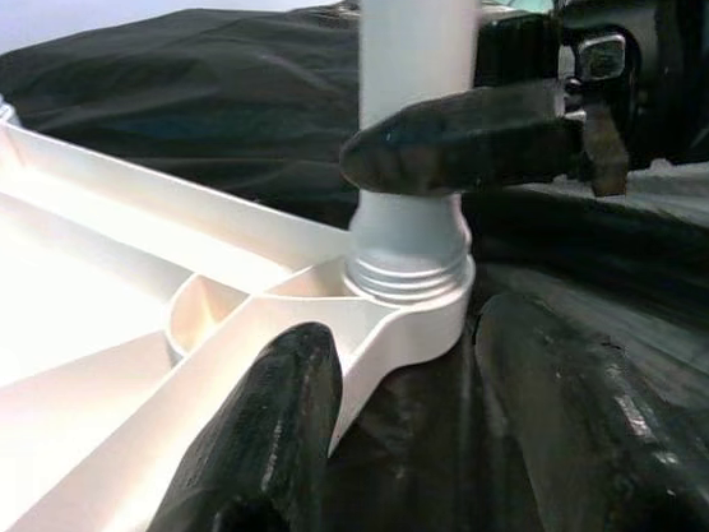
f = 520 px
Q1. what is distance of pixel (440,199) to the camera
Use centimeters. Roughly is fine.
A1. Approx. 16 centimeters

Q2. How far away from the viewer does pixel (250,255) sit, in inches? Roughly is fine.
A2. Approx. 9 inches

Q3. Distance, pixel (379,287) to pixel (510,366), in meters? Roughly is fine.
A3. Approx. 0.09 meters

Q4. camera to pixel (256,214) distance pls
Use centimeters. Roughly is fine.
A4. Approx. 22 centimeters

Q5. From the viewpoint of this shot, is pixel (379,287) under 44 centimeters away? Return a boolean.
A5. True

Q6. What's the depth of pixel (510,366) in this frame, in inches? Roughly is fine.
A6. Approx. 3 inches

